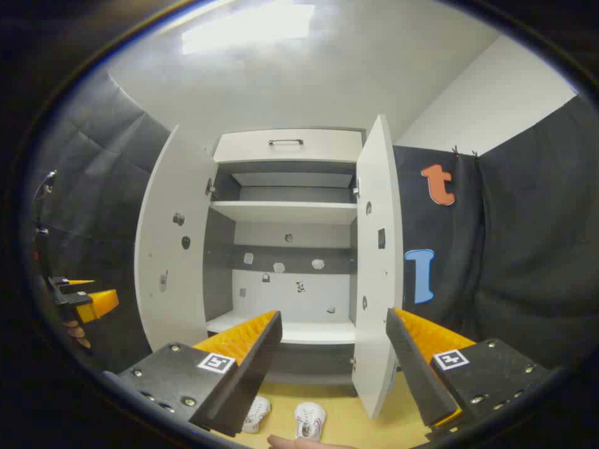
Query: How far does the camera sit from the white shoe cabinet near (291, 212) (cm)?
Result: Approximately 69.7 cm
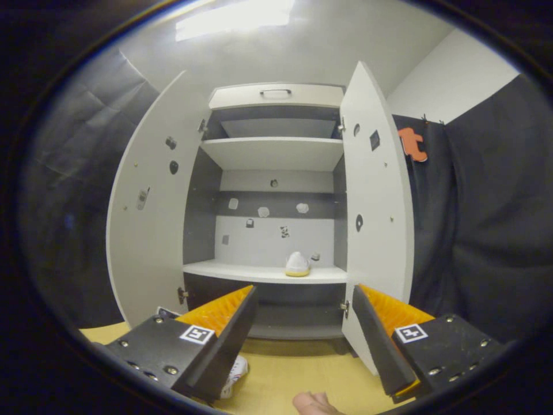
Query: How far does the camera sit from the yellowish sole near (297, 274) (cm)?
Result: Approximately 45.2 cm
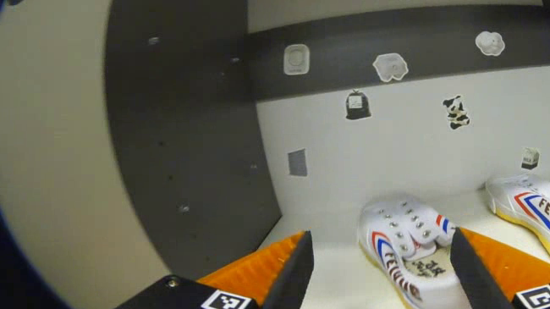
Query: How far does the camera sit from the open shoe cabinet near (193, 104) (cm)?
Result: Approximately 26.1 cm
